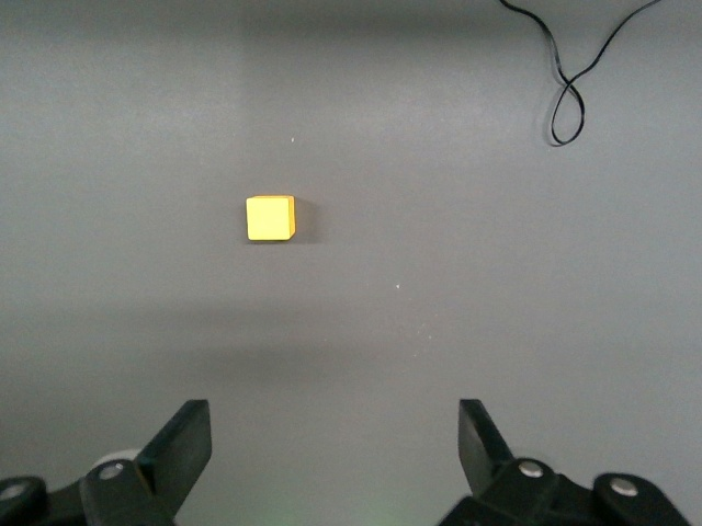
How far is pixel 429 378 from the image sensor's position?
598 mm

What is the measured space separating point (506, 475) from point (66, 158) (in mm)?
628

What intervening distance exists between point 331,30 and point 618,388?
2.033 feet

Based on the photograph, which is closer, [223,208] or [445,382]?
[223,208]

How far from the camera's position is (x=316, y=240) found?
0.561 metres

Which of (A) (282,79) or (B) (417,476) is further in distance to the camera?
(B) (417,476)

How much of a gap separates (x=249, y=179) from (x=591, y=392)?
0.560m

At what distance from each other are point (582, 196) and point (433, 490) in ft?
1.545

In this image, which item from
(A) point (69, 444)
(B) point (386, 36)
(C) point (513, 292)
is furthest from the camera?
(A) point (69, 444)

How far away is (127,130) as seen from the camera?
0.535m

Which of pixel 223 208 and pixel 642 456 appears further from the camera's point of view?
pixel 642 456

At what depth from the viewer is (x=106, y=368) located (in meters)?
0.597

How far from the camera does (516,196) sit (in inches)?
21.60

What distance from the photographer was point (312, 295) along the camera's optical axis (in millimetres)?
576

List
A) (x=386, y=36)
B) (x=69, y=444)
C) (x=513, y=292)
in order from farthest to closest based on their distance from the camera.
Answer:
1. (x=69, y=444)
2. (x=513, y=292)
3. (x=386, y=36)

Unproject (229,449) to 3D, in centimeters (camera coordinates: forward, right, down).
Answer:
(62.2, -18.3, 27.3)

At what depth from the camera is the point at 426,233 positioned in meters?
0.558

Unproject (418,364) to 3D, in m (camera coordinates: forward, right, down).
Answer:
(0.594, 0.090, 0.140)

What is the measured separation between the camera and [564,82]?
0.521 meters

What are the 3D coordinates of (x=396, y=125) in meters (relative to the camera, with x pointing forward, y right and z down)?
(0.532, 0.054, -0.175)

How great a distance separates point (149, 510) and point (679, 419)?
75.4cm

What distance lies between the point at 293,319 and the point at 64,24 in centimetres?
46.0

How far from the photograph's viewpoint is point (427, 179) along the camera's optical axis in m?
0.545
